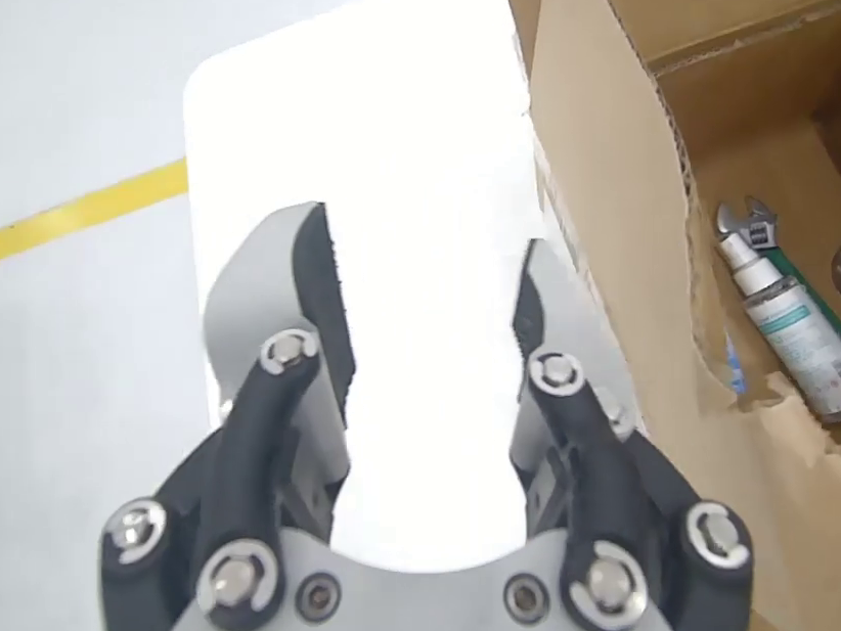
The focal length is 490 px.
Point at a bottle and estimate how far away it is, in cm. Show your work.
Pixel: (820, 362)
Edge pixels: (769, 341), (816, 306)
Size in pixels = √((816 - 769)² + (341 - 306)²) = 59 px
Actual size ≈ 3.8 cm
Depth = focal length × actual size / size in pixels = 490 × 3.8 / 59 = 31.6 cm
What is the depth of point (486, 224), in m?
0.427
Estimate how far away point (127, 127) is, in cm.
137.1
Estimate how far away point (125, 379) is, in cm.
118.2
